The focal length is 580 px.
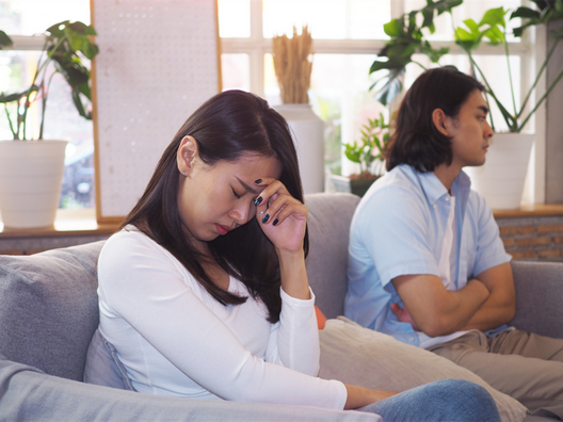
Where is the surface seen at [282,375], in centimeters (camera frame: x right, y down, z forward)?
(0, 27, 95)

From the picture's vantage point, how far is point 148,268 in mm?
964

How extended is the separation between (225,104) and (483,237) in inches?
48.8

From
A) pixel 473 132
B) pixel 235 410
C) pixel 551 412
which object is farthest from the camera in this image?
pixel 473 132

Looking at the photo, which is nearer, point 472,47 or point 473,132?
point 473,132

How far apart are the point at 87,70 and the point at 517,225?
2.16 m

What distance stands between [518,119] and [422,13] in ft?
3.12

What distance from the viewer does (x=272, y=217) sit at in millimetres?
1158

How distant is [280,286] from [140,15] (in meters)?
1.81

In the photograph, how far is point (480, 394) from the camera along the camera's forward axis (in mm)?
825

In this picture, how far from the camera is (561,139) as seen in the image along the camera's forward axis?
10.5 feet

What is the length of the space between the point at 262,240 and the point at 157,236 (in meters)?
0.28

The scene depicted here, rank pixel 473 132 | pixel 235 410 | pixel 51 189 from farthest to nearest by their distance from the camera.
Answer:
pixel 51 189 > pixel 473 132 > pixel 235 410

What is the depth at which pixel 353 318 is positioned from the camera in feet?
6.11

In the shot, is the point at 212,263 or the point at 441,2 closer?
the point at 212,263

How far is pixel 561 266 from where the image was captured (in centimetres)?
191

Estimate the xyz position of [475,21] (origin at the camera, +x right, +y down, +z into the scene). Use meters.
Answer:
(1.02, -1.00, 3.02)

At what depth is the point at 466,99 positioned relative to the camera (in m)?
1.91

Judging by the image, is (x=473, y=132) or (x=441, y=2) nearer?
(x=473, y=132)

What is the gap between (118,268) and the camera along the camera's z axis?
97 centimetres

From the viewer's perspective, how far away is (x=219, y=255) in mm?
1241

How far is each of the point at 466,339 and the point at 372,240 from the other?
0.43 metres

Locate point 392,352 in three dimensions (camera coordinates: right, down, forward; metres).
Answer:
(0.27, 0.34, 1.37)
